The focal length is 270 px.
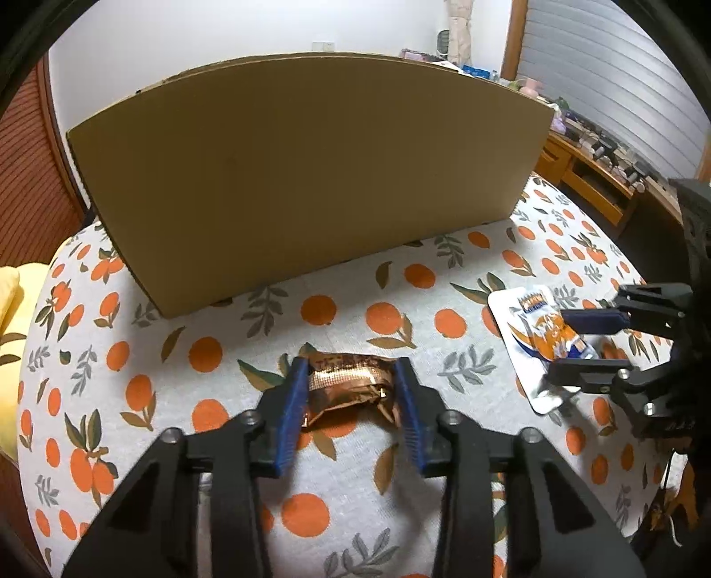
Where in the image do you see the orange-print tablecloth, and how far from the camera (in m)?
(133, 356), 0.119 m

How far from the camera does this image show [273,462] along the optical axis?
0.062 metres

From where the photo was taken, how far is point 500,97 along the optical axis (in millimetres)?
111

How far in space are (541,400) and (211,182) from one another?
19.7 centimetres

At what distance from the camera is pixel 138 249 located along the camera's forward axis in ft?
0.312

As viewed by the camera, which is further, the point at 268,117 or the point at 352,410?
the point at 352,410

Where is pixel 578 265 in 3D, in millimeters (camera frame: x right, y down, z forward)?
(225, -30, 203)

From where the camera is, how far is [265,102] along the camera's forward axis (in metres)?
0.077

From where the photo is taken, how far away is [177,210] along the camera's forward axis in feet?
0.306

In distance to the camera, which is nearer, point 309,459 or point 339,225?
point 309,459

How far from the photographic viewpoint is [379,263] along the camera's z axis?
0.582 ft

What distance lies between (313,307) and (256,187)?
0.239ft

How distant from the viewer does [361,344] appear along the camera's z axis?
139mm

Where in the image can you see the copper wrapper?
[351, 385]

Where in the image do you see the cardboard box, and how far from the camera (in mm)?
[306, 178], 113 mm

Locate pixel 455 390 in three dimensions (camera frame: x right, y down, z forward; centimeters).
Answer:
(5.2, 4.8, 12.6)

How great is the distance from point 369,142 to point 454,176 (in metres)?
0.071

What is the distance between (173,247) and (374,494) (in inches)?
5.57

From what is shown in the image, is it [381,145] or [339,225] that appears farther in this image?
[339,225]

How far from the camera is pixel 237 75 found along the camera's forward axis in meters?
0.064
